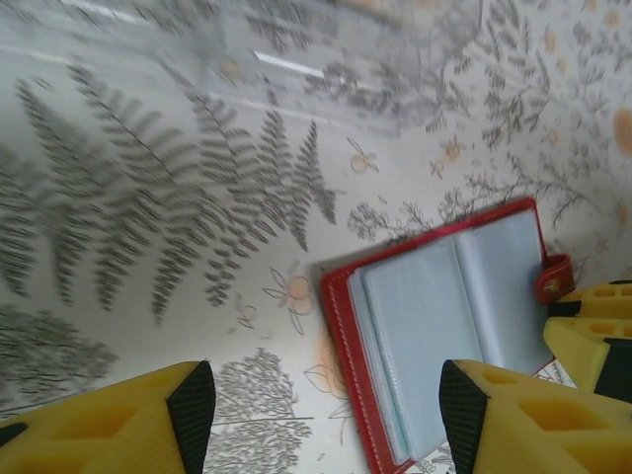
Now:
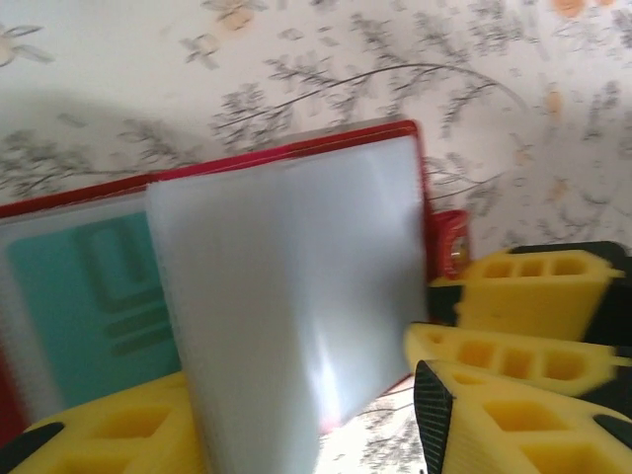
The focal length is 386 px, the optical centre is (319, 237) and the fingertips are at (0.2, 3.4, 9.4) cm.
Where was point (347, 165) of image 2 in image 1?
[498, 229]
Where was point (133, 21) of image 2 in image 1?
[411, 153]
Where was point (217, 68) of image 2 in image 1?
[443, 178]
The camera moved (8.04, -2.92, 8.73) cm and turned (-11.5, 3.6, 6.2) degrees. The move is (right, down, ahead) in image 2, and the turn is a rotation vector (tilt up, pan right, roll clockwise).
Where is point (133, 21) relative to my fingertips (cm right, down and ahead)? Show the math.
Same point in image 1: (411, 153)
Lens distortion: small
Corrected for the turn = (411, 153) rotated by (11.5, -3.6, -6.2) degrees = (377, 60)
Shift in x = 377 − 133 = 244 px
Pixels from centre = 377 − 319 = 58 px
Depth = (focal length × move right − pixels from centre × move ahead) ÷ shift = (386 × 8.04 − 58 × 8.73) ÷ 244 = (3103.44 − 506.34) ÷ 244 = 2597.1 ÷ 244 = 10.6 cm
Right of the camera = (x − centre x) × depth ÷ focal length = (133 − 319) × 10.6 ÷ 386 = -5.1 cm
Down from the camera = (y − centre y) × depth ÷ focal length = (21 − 237) × 10.6 ÷ 386 = -5.9 cm
Offset = (right, down, depth) − fingertips = (-5.1, -5.9, 10.6) − (0.2, 3.4, 9.4) = (-5.3, -9.3, 1.2) cm
If I closed now, would that point be between the fingertips? no
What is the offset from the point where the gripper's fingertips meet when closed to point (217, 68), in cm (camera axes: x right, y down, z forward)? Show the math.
Same point in image 1: (443, 178)
Lens distortion: small
Corrected for the turn = (443, 178) rotated by (11.5, -3.6, -6.2) degrees = (411, 84)
Shift in x = 411 − 217 = 194 px
Pixels from centre = 411 − 319 = 92 px
Depth = (focal length × move right − pixels from centre × move ahead) ÷ shift = (386 × 8.04 − 92 × 8.73) ÷ 194 = (3103.44 − 803.16) ÷ 194 = 2300.28 ÷ 194 = 11.9 cm
Right of the camera = (x − centre x) × depth ÷ focal length = (217 − 319) × 11.9 ÷ 386 = -3.1 cm
Down from the camera = (y − centre y) × depth ÷ focal length = (68 − 237) × 11.9 ÷ 386 = -5.2 cm
Offset = (right, down, depth) − fingertips = (-3.1, -5.2, 11.9) − (0.2, 3.4, 9.4) = (-3.3, -8.6, 2.5) cm
If I closed now, would that point be between the fingertips? no
